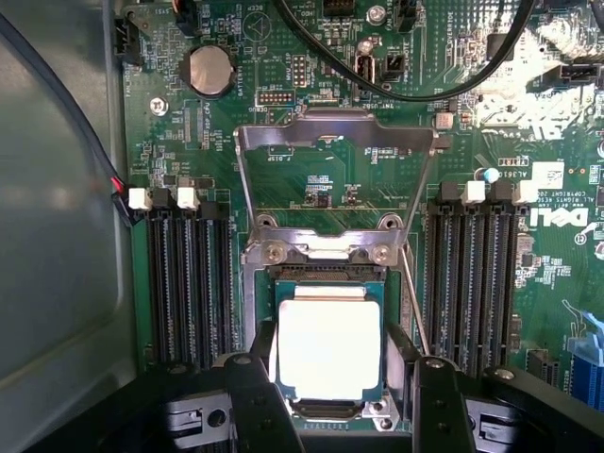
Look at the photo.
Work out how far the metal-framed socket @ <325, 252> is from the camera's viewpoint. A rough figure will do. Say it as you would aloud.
sixteen centimetres
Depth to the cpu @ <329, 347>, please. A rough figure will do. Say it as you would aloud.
fourteen centimetres
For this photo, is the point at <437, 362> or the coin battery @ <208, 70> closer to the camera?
the point at <437, 362>
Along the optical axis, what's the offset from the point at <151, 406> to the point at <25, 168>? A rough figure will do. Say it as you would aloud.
three centimetres
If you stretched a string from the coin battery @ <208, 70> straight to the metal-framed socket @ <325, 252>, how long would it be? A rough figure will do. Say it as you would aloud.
nine centimetres
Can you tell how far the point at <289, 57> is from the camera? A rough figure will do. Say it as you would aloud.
sixteen centimetres
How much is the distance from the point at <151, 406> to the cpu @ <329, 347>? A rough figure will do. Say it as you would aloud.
seven centimetres
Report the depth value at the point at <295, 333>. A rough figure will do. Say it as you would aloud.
fourteen centimetres
